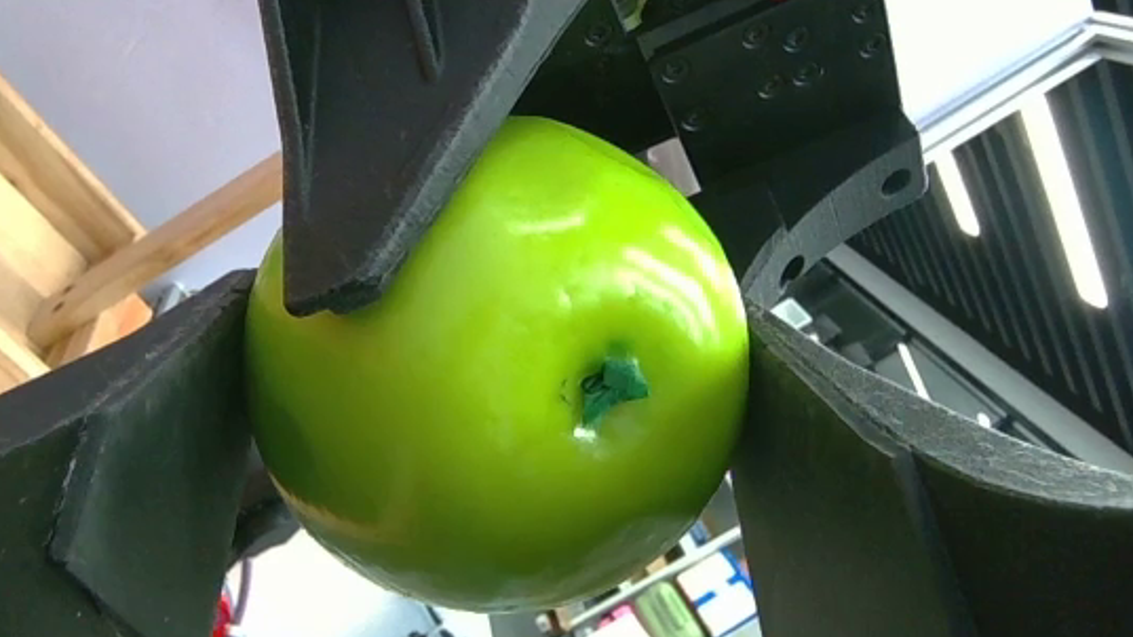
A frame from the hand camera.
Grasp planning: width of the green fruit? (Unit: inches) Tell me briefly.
The width across the green fruit works out to 2.7 in.

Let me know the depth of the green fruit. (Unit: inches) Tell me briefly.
Seen from the camera, the green fruit lies at a depth of 3.9 in.

